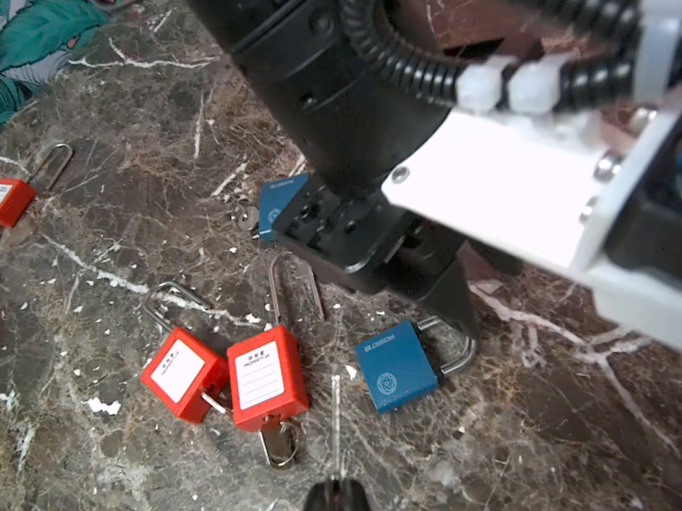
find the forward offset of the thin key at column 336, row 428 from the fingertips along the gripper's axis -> 0.107 m
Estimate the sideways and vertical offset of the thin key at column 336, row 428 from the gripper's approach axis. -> right 0.005 m, down 0.093 m
